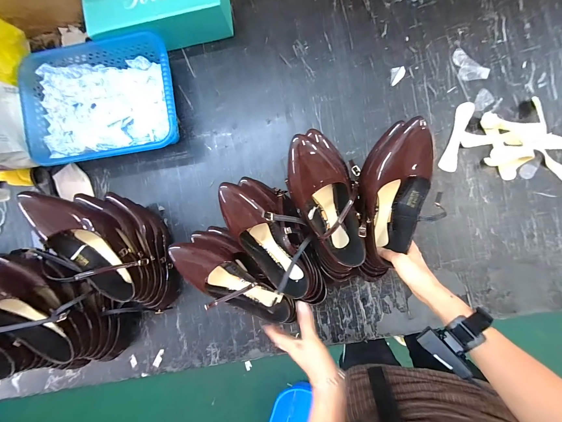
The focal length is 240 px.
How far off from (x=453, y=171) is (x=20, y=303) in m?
0.887

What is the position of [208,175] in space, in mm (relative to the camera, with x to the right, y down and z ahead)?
(-172, -83, 564)

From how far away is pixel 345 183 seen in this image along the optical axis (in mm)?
346

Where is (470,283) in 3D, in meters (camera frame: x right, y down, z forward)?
(0.414, 0.158, 0.519)

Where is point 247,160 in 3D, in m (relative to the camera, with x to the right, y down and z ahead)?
(-0.078, -0.119, 0.557)

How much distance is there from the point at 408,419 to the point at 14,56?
1.083m

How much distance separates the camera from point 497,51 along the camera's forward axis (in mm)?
512

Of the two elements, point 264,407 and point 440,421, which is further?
point 264,407

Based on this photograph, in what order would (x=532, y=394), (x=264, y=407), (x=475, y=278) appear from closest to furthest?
(x=532, y=394) < (x=475, y=278) < (x=264, y=407)

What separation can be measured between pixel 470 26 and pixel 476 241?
0.465 meters

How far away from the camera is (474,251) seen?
51.9cm

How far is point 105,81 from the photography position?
1.815 ft

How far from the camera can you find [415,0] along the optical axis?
1.713 feet

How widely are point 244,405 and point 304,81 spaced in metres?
2.152

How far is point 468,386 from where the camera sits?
0.462m

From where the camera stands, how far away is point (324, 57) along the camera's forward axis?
1.764 feet

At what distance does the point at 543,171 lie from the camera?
50.5cm

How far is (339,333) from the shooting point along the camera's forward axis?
54.7 centimetres

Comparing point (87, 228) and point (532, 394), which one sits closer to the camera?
point (532, 394)

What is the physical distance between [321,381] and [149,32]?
0.696 m

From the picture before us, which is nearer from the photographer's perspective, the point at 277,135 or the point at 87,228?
the point at 87,228

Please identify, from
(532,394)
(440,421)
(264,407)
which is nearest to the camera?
(532,394)

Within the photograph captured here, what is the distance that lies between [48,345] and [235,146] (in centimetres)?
54.9
